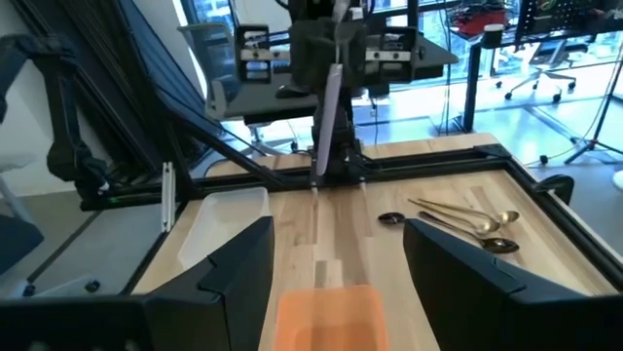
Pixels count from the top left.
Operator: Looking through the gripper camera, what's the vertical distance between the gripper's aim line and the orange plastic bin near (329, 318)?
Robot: down: 28cm
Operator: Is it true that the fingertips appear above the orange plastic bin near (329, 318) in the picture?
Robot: yes
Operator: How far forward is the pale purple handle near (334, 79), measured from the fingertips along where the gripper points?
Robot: roughly 17cm
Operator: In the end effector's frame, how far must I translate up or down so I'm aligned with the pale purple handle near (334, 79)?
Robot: up: 4cm
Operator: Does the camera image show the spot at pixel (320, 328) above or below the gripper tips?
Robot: below
